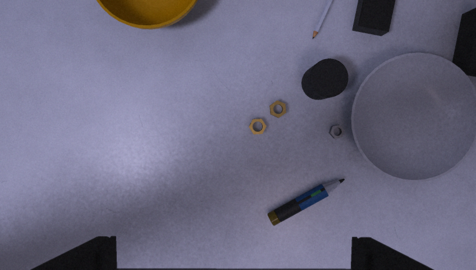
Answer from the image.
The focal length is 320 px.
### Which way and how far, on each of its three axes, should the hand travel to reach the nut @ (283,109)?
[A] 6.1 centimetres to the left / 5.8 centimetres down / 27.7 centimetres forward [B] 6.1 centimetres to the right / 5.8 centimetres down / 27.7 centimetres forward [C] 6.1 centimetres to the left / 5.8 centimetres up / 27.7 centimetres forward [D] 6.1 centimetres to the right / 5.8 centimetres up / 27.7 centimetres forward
D

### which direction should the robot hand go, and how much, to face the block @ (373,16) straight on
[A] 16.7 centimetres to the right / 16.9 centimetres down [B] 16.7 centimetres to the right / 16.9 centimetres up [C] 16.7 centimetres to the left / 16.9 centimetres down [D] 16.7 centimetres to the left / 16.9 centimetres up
B

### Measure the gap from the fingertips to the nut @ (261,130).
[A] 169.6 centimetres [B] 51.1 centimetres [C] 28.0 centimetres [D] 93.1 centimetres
C

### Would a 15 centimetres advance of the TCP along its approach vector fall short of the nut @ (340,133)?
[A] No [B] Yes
B

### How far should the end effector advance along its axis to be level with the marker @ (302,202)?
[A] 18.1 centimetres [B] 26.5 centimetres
B

